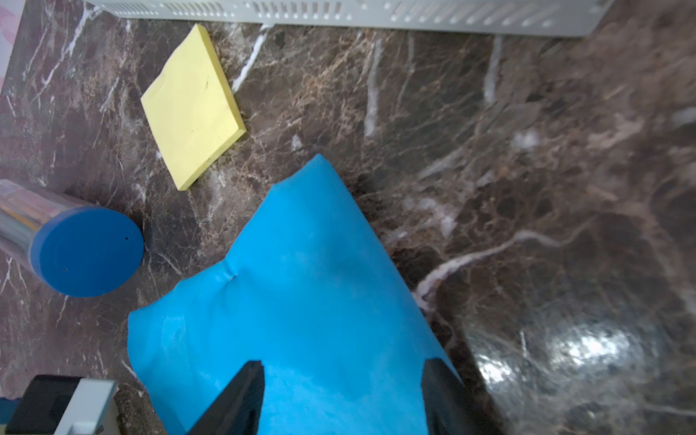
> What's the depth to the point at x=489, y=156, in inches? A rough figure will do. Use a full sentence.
Seen from the camera, the point at x=489, y=156 lies at a depth of 5 in.
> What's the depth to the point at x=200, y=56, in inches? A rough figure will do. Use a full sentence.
Seen from the camera, the point at x=200, y=56 lies at a depth of 7 in.
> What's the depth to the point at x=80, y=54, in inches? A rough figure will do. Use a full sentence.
Seen from the camera, the point at x=80, y=54 lies at a depth of 10 in.
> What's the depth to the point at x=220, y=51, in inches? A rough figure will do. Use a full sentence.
Seen from the camera, the point at x=220, y=51 lies at a depth of 7 in.
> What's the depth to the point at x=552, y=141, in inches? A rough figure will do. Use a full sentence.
Seen from the camera, the point at x=552, y=141 lies at a depth of 4 in.
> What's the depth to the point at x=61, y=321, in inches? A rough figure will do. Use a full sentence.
Seen from the camera, the point at x=61, y=321 lies at a depth of 14 in.
